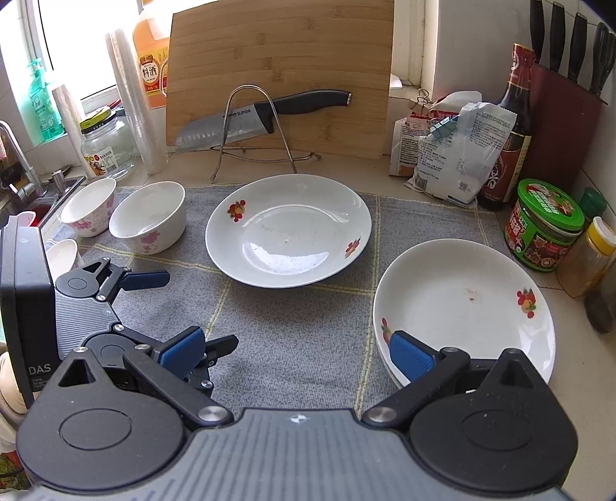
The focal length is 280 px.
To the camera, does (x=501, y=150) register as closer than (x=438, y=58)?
Yes

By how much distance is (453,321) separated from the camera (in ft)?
0.79

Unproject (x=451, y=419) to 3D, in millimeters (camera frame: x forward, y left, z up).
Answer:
(49, -33, -34)

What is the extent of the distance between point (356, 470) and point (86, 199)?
522 mm

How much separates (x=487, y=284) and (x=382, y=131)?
0.22m

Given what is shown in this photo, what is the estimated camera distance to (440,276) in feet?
0.86

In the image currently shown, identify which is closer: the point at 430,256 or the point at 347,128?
the point at 430,256

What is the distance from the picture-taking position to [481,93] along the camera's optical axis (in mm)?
312

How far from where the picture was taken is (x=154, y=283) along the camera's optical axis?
257mm

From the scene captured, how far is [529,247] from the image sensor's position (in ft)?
0.84

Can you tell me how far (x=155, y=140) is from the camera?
0.44 metres

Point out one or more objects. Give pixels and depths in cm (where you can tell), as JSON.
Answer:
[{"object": "glass jar", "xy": [107, 147]}, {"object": "sink", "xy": [46, 202]}, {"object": "cutting board", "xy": [277, 77], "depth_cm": 32.7}, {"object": "knife", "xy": [250, 120], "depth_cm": 35.7}]

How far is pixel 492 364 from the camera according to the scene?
76mm

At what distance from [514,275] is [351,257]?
0.563ft

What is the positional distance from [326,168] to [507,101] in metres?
0.29

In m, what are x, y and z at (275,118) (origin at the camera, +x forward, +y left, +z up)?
(0.334, 0.028, 0.186)

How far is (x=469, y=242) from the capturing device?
252mm
